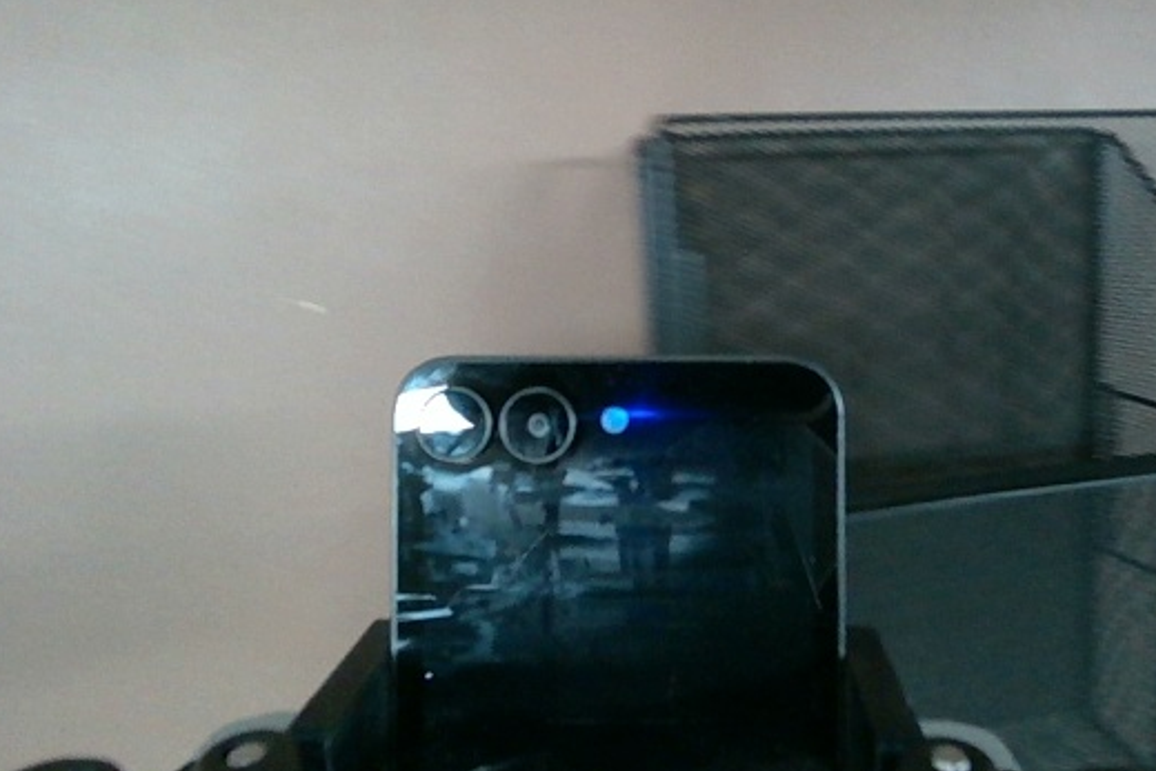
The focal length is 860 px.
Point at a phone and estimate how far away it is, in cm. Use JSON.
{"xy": [621, 629], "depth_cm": 14.0}
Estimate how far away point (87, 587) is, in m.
0.370
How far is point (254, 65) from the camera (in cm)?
36.0
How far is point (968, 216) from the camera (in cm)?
43.1
